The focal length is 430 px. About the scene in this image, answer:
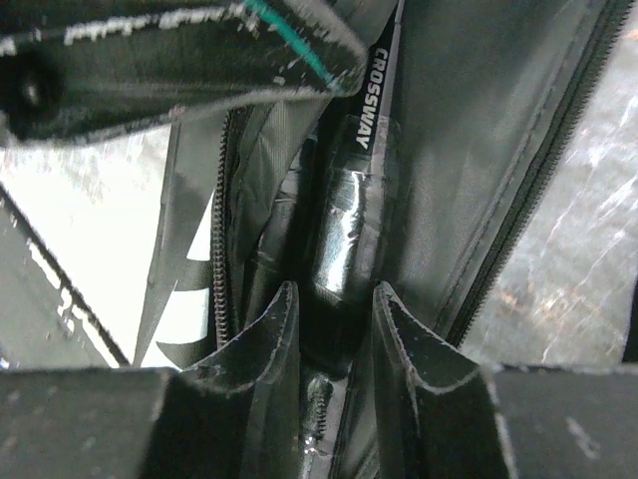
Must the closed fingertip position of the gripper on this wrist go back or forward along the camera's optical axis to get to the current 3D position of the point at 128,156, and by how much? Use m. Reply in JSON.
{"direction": "forward", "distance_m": 0.048}

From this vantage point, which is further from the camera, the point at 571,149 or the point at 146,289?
the point at 146,289

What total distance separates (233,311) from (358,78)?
0.095 metres

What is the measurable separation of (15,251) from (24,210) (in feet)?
0.072

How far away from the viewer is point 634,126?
123 millimetres

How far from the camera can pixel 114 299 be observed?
203mm

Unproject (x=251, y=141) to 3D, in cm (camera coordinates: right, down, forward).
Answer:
(-2.3, -3.4, 15.2)

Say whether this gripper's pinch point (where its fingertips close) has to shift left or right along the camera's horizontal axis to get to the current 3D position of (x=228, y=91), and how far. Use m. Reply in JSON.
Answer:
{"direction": "left", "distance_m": 0.029}

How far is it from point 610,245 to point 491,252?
0.114ft

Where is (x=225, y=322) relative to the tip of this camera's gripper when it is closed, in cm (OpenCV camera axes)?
(-4.1, 1.3, 1.1)

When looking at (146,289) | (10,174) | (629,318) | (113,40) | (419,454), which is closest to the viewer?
(419,454)

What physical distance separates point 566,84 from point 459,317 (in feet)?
0.270

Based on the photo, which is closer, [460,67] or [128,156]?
[460,67]

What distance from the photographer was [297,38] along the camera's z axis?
0.096 meters

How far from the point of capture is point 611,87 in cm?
12.5

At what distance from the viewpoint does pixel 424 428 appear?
0.168 ft

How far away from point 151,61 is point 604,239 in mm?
133

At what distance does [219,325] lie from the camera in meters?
0.162

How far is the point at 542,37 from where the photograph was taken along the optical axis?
13.2 cm

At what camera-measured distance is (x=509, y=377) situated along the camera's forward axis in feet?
0.110

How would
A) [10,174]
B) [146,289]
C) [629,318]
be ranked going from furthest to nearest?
[10,174] > [146,289] > [629,318]

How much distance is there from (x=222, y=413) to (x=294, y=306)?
7.3cm

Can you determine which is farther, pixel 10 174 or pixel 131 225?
pixel 10 174

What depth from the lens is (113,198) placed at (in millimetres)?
202

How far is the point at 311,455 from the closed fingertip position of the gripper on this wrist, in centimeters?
6.1

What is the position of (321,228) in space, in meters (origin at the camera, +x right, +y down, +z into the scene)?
(0.001, -0.004, 0.147)

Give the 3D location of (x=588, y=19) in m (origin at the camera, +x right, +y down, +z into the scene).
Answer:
(0.083, -0.068, 0.127)
